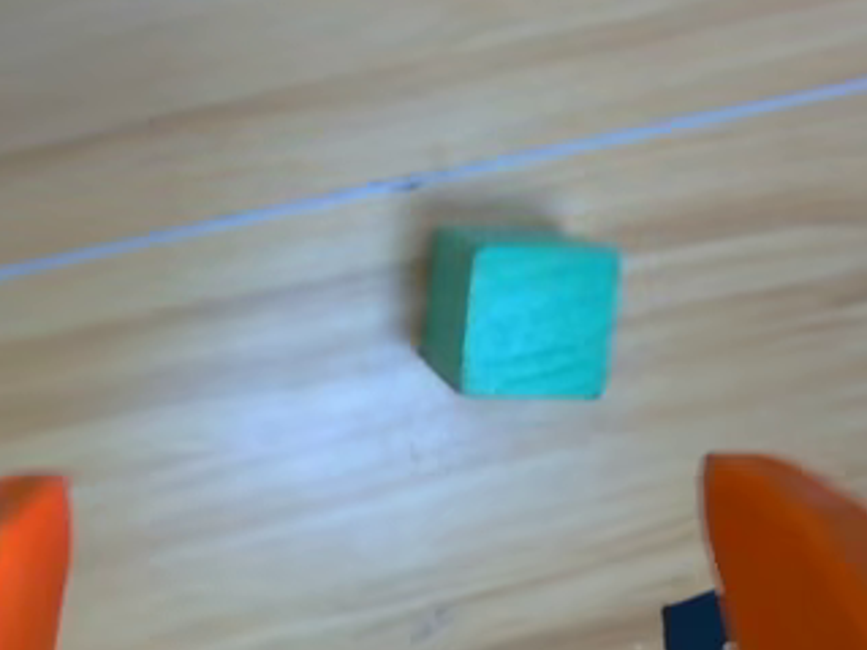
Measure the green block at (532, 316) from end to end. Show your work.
Physical size ≈ 5.0 cm
Edges: (428, 306), (612, 324)
Size in the image = √((612 - 428)² + (324 - 306)²) = 185 px
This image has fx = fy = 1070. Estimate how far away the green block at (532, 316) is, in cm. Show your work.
Depth = focal length · physical size / size in the image = 1070 · 5.0 / 185 = 28.9 cm
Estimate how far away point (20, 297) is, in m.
0.29
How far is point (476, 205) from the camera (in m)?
0.30
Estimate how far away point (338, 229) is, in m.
0.30
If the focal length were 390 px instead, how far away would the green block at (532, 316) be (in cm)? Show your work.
Depth = focal length · physical size / size in the image = 390 · 5.0 / 185 = 10.5 cm
